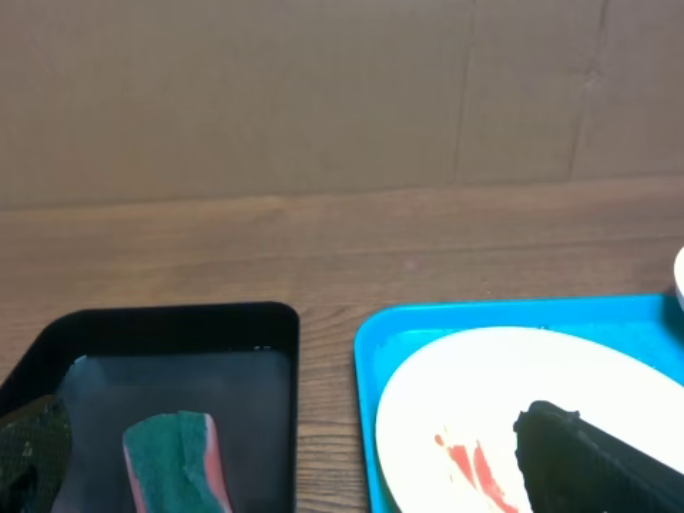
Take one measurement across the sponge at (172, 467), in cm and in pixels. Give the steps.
Physical size ≈ 4.6 cm
Opposite edges: (130, 476), (218, 458)
Apparent size = √((218 - 130)² + (476 - 458)²) = 90 px
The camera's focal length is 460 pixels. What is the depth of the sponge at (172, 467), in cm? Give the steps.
Distance = focal length · physical size / apparent size = 460 · 4.6 / 90 = 23.5 cm
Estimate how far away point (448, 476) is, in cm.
24.9
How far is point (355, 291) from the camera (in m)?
0.41
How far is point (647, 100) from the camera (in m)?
0.54
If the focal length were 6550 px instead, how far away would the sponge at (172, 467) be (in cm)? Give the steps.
Distance = focal length · physical size / apparent size = 6550 · 4.6 / 90 = 334.8 cm
